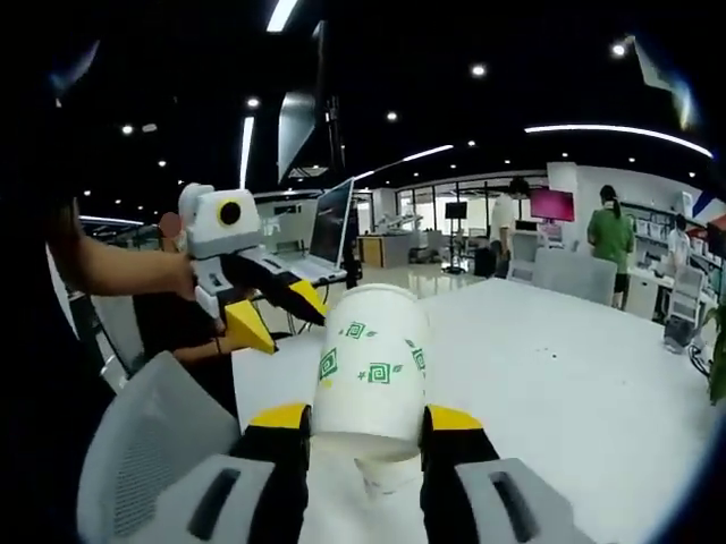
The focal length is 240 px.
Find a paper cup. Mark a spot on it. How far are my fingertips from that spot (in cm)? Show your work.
Where the fingertips would meet: at (384, 388), depth ≈ 12.8 cm
Paper cup: at (371, 373), depth ≈ 9.7 cm
Forward = object depth - fingertip depth = 9.7 - 12.8 = -3.1 cm
Right of the fingertips ≈ -0.8 cm
Down from the fingertips ≈ -2.0 cm
Total distance = sqrt(forward^2 + right^2 + down^2) = sqrt((-3.1)^2 + (-0.8)^2 + (-2.0)^2) = 3.8 cm
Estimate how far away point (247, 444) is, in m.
0.060
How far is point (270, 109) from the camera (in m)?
2.120
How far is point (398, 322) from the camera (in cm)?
12.0
